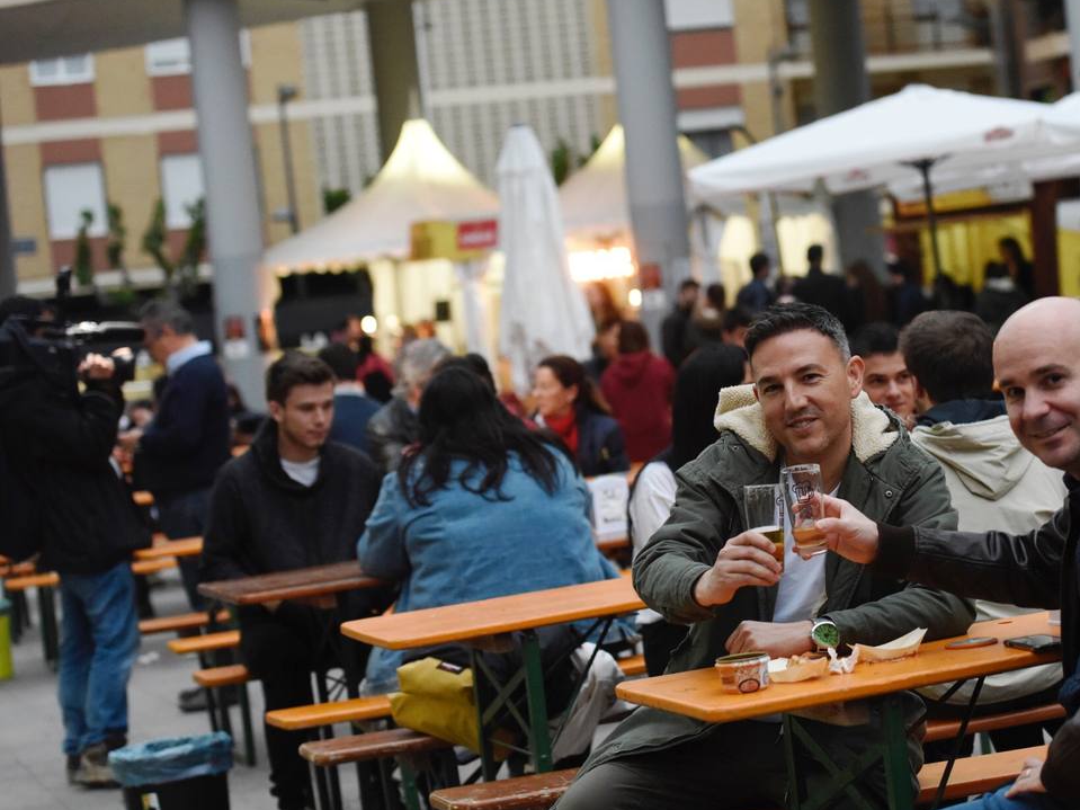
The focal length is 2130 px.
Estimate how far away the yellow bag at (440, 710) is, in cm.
649.6
